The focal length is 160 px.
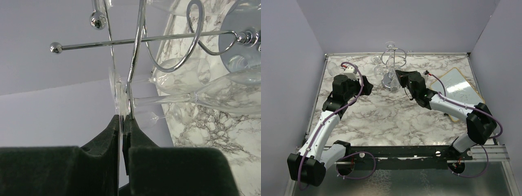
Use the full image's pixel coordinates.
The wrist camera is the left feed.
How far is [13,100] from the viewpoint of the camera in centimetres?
73.3

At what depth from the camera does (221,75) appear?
346mm

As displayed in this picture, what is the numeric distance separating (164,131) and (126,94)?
23.96 inches

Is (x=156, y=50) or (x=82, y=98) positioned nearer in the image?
(x=156, y=50)

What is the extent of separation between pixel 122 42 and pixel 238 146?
31.7 centimetres

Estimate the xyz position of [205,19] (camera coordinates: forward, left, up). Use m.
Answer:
(0.372, -0.174, 0.185)

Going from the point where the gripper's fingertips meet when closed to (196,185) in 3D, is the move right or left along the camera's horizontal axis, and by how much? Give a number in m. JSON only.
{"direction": "right", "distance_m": 0.019}

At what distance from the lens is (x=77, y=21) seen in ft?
1.601

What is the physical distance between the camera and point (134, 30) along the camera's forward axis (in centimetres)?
56.8

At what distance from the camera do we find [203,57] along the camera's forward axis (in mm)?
400

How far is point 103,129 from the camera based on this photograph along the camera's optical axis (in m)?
0.713

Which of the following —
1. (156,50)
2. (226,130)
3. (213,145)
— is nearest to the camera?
(226,130)

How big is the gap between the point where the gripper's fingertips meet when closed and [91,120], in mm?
606

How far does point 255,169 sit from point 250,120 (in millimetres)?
95

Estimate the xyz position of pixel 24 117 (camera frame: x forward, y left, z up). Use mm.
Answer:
(707, 474, -81)

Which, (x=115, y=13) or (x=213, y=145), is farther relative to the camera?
(x=115, y=13)

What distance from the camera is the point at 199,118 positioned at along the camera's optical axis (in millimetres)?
455

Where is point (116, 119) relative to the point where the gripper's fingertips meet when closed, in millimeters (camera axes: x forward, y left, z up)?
(-20, 5, 2)

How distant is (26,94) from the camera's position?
2.464 feet

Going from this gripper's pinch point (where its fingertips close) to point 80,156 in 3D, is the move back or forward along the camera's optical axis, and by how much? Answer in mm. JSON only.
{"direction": "back", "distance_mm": 115}

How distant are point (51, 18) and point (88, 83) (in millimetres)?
374

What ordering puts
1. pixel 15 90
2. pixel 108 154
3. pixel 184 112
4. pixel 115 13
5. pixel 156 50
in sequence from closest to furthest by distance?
pixel 108 154 → pixel 115 13 → pixel 184 112 → pixel 156 50 → pixel 15 90

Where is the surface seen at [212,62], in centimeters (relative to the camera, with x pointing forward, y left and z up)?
(37.2, -18.8, 8.4)

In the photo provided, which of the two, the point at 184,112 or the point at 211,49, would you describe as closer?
the point at 211,49

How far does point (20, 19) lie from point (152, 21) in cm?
39.9

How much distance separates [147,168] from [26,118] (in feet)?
2.699

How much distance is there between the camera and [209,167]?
3.2cm
